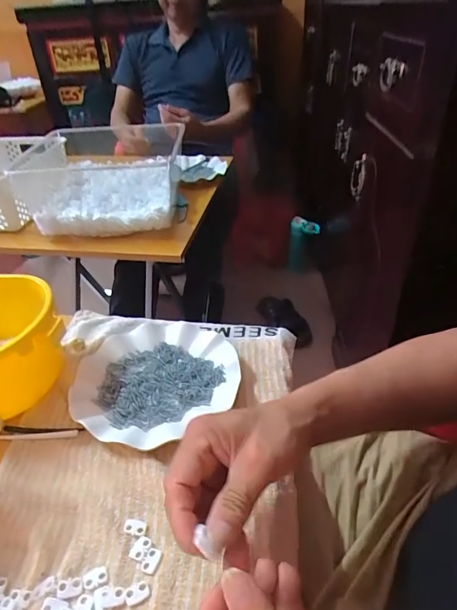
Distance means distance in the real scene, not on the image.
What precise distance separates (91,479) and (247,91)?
4.489 ft

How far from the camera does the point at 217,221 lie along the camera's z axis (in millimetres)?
1741

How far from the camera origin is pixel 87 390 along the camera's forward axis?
0.453 m

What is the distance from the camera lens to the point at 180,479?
27.1 centimetres

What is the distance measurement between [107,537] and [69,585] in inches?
1.65

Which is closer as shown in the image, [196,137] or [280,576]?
[280,576]

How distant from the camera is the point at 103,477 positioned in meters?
0.383

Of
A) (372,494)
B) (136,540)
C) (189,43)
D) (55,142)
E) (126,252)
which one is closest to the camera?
(136,540)

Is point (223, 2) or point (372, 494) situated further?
point (223, 2)

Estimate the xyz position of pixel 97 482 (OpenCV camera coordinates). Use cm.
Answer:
(-12.3, 16.7, 37.9)

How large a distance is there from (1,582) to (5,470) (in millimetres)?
102

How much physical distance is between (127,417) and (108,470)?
57mm

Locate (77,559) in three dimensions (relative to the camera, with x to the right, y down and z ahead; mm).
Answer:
(-122, 206, 323)

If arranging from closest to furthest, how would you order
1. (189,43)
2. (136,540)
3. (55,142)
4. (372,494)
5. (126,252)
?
(136,540), (372,494), (126,252), (55,142), (189,43)

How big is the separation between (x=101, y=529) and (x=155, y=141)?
112.6 cm

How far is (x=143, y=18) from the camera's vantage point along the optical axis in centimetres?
146.4

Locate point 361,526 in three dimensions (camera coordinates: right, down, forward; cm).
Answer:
(13.1, 21.9, 40.2)

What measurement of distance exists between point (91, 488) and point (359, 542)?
0.260m

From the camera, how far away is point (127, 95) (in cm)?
143.9

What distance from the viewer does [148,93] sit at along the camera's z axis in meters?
1.593

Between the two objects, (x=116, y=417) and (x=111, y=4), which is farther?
(x=111, y=4)

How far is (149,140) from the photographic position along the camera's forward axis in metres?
1.242

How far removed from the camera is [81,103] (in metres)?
1.705
